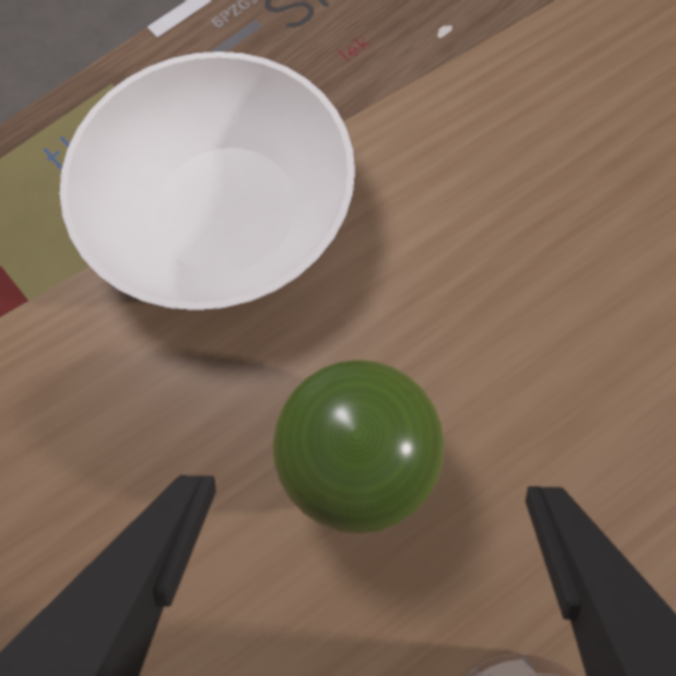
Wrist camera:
* **estimated depth of the bowl at pixel (207, 180):** 28.8 cm
* **claw alignment to the bowl at pixel (207, 180):** left 8.8 cm and up 2.4 cm
* **in-plane offset from the tool axis to the surface at (476, 169):** right 5.1 cm and up 2.8 cm
* **claw alignment to the surface at (362, 123):** left 0.9 cm and up 5.0 cm
* **remaining TCP advance to the surface at (362, 123):** 23.3 cm
